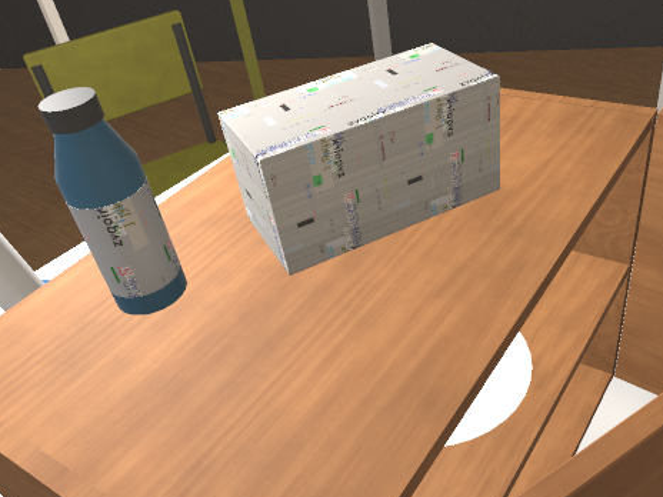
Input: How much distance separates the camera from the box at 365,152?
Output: 0.407 metres
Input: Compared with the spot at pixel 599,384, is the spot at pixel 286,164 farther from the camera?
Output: no
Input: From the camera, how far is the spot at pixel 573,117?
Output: 0.540 metres
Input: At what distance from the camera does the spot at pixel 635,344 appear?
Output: 0.666 metres
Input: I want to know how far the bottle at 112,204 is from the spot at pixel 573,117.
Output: 0.372 metres
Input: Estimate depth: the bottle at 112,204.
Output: 0.377 metres
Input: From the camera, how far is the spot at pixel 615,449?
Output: 0.288 metres
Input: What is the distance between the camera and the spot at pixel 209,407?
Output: 0.350 metres
